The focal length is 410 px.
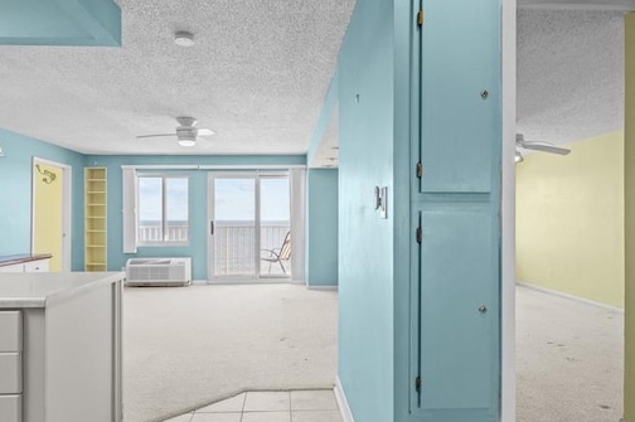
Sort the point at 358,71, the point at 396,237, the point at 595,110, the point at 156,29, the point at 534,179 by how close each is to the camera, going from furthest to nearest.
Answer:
the point at 534,179
the point at 595,110
the point at 156,29
the point at 358,71
the point at 396,237

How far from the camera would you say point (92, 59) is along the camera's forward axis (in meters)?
3.14

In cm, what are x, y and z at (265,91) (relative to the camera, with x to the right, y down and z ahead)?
(-50, -112, 393)

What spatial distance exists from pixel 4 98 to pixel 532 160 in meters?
7.36

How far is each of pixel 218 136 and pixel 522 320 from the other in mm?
4588

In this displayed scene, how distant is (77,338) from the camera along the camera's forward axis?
5.50 feet

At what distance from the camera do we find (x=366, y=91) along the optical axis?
1918 mm

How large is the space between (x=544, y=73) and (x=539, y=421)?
264cm

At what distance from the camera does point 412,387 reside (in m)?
1.39

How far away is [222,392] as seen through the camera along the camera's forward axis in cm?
272

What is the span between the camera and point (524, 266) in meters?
7.30

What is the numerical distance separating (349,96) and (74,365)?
76.2 inches

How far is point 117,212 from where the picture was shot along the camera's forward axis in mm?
7354

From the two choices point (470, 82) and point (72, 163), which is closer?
point (470, 82)

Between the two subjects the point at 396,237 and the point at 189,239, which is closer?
the point at 396,237

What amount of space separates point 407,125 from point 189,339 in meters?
3.36

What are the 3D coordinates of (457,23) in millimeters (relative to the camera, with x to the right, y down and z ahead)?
(464, -622, 1434)

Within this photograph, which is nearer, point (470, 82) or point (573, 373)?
point (470, 82)

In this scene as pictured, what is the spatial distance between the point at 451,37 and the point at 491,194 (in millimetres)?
545

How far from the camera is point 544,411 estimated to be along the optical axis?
2.52m

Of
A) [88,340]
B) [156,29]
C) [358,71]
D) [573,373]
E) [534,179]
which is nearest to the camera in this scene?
[88,340]

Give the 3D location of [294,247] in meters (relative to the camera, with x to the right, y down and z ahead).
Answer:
(-0.43, 0.67, 7.41)

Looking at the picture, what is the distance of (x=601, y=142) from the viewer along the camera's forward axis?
18.6 ft
